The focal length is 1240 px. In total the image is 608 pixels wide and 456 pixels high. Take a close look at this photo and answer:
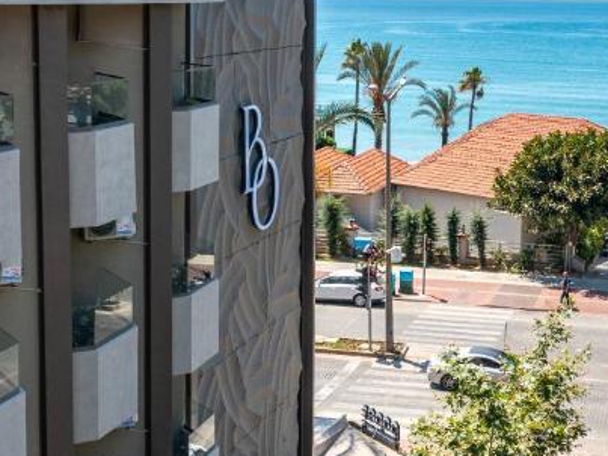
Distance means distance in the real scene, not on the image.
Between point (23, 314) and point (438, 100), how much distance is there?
213ft

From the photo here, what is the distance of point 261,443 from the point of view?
2293 centimetres

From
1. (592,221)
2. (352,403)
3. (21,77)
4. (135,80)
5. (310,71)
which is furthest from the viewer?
(592,221)

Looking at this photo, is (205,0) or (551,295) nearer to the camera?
(205,0)

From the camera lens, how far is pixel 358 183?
54.9 metres

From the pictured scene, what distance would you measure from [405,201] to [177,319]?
117 feet

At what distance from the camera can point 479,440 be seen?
14.7 metres

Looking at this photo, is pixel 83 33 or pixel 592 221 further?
pixel 592 221

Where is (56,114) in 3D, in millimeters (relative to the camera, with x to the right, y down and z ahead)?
(-2672, -1239, 13589)

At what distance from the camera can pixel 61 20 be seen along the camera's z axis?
13453mm

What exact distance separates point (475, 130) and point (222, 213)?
3790cm

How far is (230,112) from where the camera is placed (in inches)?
792

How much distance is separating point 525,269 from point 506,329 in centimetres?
855

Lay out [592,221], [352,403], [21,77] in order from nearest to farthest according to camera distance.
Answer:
[21,77], [352,403], [592,221]

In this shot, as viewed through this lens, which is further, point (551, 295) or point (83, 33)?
point (551, 295)

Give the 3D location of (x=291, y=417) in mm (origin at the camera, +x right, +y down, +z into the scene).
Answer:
(-220, 3686, 24519)

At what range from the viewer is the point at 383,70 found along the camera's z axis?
221 feet

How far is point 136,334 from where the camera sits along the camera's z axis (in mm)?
15816

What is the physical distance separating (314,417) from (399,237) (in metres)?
22.0

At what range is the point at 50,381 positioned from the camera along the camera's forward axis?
14.1m

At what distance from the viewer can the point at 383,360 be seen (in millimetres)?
37253

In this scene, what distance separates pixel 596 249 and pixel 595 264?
9.80ft

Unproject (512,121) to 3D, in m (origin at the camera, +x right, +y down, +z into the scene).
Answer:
(9.57, -4.88, 56.38)
